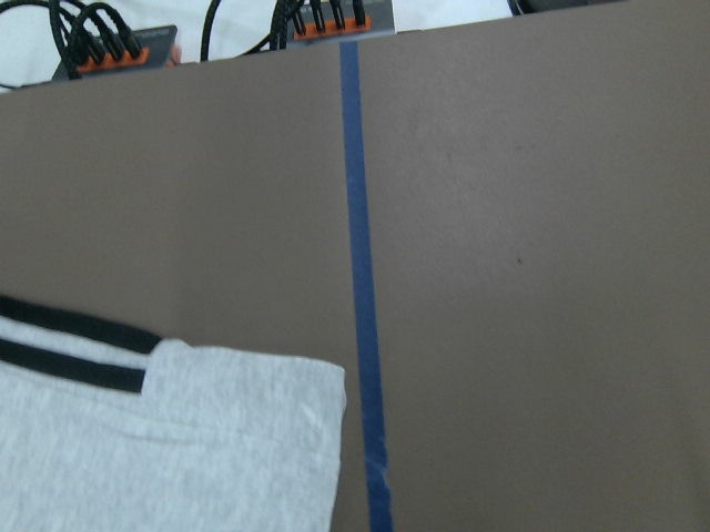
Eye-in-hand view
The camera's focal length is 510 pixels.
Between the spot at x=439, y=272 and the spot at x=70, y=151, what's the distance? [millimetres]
221 mm

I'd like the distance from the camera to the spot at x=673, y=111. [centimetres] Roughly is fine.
26 cm

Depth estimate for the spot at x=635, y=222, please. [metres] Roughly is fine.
0.24 m

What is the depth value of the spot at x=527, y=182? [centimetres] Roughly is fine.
26 cm

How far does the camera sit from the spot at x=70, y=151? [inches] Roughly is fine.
12 in

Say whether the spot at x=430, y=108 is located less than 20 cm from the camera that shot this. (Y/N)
N

